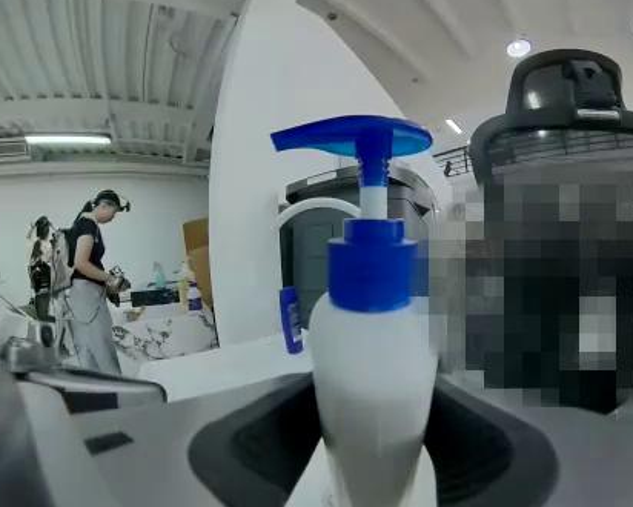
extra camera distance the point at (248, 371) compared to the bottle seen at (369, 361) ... 45.3 centimetres
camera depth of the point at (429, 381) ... 7.0 centimetres
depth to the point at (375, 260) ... 7.1 centimetres
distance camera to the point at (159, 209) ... 369.9 centimetres
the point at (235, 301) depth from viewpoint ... 86.7 centimetres
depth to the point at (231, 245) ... 86.4 centimetres
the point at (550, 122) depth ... 26.6 centimetres
